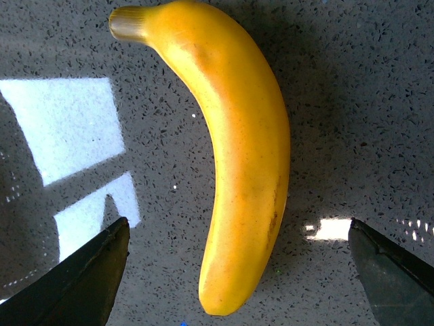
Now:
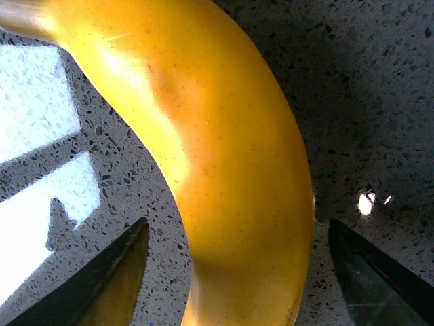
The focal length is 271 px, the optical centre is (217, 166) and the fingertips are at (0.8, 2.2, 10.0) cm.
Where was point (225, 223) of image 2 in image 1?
[233, 127]
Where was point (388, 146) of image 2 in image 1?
[345, 99]
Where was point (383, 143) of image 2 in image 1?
[341, 97]
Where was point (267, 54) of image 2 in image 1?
[262, 44]
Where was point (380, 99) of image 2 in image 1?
[334, 68]
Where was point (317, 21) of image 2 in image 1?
[290, 23]
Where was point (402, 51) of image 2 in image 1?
[344, 37]
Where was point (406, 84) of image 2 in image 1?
[350, 57]
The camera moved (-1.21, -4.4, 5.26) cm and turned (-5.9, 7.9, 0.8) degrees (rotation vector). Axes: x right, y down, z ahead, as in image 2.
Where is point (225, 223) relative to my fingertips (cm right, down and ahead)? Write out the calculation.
Same point in image 1: (233, 127)
Lens distortion: small
Corrected for the turn = (233, 127) rotated by (5.9, -7.9, -0.8) degrees = (195, 98)
Parallax in y = 98 - 223 = -125 px
Pixels from centre = 98 - 166 = -68 px
Depth = (focal length · move down - pixels from centre · move ahead) / parallax = (271 · (-4.4) - (-68) · 5.26) / (-125) = (-1192.4 - (-357.68)) / (-125) = -834.72 / (-125) = 6.7 cm
Right of the camera = (x - centre x) · depth / focal length = (225 - 217) · 6.7 / 271 = 0.2 cm
Down from the camera = (y - centre y) · depth / focal length = (223 - 166) · 6.7 / 271 = 1.4 cm
Offset = (right, down, depth) - fingertips = (0.2, 1.4, 6.7) - (0.8, 2.2, 10.0) = (-0.6, -0.8, -3.3) cm
Would closing now pinch that exact spot? no
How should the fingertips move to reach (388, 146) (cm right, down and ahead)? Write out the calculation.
Same point in image 1: (345, 99)
Lens distortion: small
Corrected for the turn = (345, 99) rotated by (5.9, -7.9, -0.8) degrees = (304, 71)
Parallax in x = 304 - 388 = -84 px
Pixels from centre = 304 - 217 = 87 px
Depth = (focal length · move right - pixels from centre · move ahead) / parallax = (271 · (-1.21) - 87 · 5.26) / (-84) = (-327.91 - 457.62) / (-84) = -785.53 / (-84) = 9.4 cm
Right of the camera = (x - centre x) · depth / focal length = (388 - 217) · 9.4 / 271 = 5.9 cm
Down from the camera = (y - centre y) · depth / focal length = (146 - 166) · 9.4 / 271 = -0.7 cm
Offset = (right, down, depth) - fingertips = (5.9, -0.7, 9.4) - (0.8, 2.2, 10.0) = (5.1, -2.9, -0.6) cm
Would closing now pinch that exact spot? no
